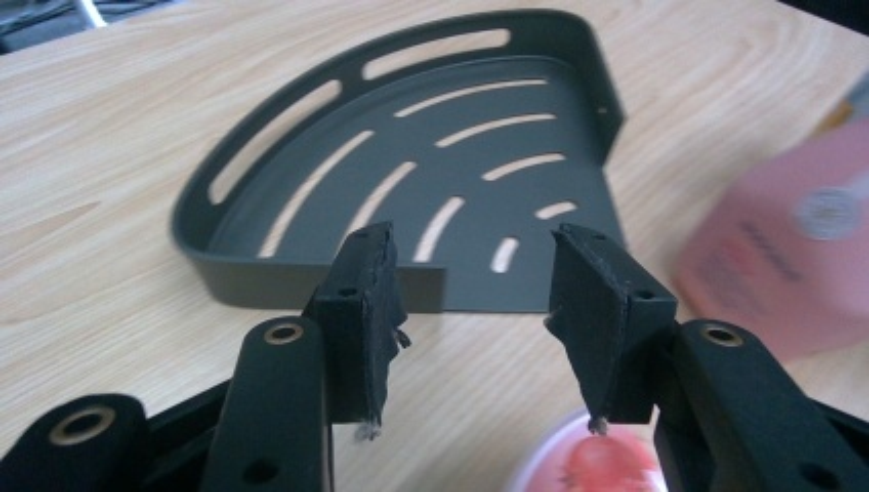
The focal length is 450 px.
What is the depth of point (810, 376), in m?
0.20
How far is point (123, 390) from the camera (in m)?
0.19
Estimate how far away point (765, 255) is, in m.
0.18
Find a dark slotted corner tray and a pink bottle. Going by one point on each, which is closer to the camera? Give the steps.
Dark slotted corner tray: pixel (523, 83), depth ≈ 32.9 cm
Pink bottle: pixel (773, 261), depth ≈ 17.7 cm
Comparison: 17.7 < 32.9
Closer to the camera: pink bottle
